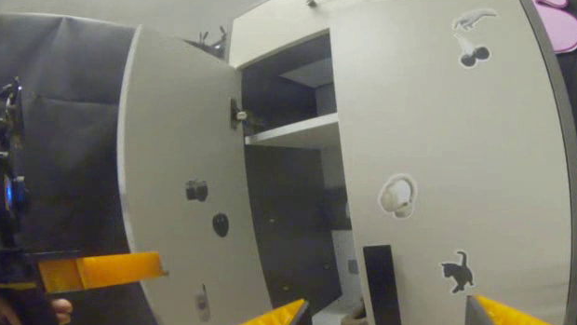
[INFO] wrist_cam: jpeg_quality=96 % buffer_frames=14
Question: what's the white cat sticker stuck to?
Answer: The cat is black; it's on the right cabinet door.

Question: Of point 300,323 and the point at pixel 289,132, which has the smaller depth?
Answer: point 300,323

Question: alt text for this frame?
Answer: Wrist view of an open cabinet with stickers

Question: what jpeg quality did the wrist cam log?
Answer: The wrist cam logged a JPEG quality of 96%.

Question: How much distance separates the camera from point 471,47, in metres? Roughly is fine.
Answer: ~0.27 m

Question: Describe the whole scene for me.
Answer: A pale cabinet stands with its left door swung open, showing a dark interior with a light shelf. Stickers are scattered over the doors, including a cat and a pair of headphones. Orange gripper parts show along the bottom of the frame.

